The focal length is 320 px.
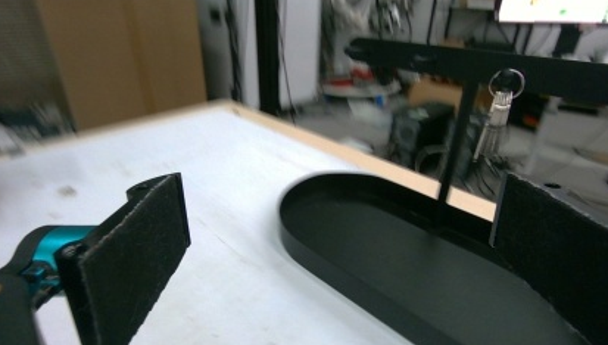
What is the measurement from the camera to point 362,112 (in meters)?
2.709

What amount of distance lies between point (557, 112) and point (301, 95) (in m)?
1.768

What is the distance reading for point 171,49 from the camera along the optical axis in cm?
183.2

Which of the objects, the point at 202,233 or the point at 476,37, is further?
the point at 476,37

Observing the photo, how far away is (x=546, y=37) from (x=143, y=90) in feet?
8.160

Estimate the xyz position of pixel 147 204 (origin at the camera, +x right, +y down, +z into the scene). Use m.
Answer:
(-0.036, 0.007, 0.073)

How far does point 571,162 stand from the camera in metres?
2.019

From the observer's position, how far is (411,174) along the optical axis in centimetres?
49.8

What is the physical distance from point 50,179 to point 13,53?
5.397 ft

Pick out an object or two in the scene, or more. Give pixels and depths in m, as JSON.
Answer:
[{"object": "tray", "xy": [404, 254], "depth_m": 0.323}]

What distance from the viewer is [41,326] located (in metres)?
0.246

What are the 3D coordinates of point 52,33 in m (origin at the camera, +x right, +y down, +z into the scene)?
(-1.172, -0.648, 1.479)

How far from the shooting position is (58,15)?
57.70 inches

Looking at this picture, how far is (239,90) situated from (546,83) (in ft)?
5.946

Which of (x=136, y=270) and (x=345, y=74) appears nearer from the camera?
(x=136, y=270)

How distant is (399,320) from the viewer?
0.795 feet

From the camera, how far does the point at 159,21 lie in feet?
5.709
